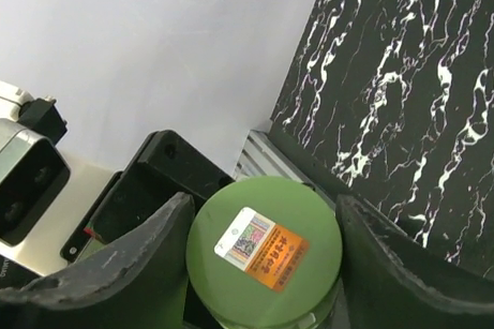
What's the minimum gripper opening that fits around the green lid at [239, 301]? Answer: 4.7 centimetres
